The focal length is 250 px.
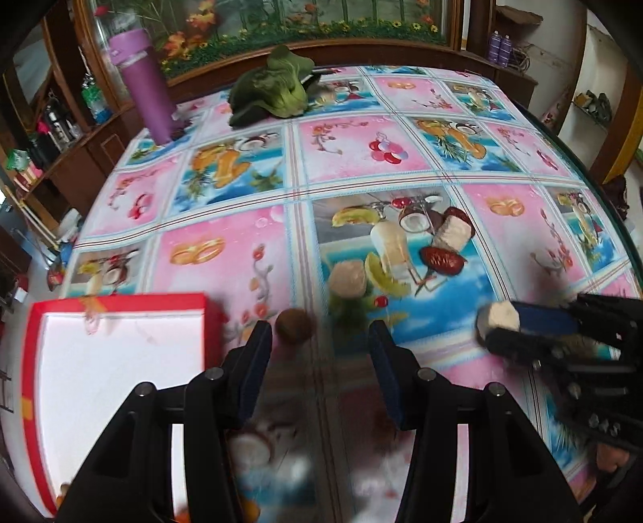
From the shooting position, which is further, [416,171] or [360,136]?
[360,136]

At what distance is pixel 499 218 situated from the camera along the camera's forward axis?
0.18 m

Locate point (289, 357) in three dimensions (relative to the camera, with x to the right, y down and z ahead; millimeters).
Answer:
(-17, 55, 141)

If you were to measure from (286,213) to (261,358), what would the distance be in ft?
0.43

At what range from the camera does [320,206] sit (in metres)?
0.20

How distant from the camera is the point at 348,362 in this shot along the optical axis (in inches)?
5.37

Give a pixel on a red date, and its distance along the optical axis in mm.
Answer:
(442, 258), 152 mm

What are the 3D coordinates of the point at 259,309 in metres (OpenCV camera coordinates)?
(-0.040, 0.029, 0.159)

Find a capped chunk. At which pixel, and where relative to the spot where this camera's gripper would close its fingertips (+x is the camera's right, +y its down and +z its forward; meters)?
(452, 233), offset (0.090, -0.056, 0.018)

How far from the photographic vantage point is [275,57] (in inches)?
8.86

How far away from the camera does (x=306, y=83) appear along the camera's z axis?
279 mm

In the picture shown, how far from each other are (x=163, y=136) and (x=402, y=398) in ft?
1.45

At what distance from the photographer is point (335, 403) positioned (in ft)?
0.41

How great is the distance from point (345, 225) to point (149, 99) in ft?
1.18

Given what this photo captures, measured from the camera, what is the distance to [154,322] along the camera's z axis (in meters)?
0.15

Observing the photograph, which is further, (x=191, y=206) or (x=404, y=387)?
(x=191, y=206)

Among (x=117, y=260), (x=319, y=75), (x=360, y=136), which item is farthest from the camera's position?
(x=319, y=75)

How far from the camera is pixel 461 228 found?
0.15m

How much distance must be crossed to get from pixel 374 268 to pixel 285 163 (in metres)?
0.14
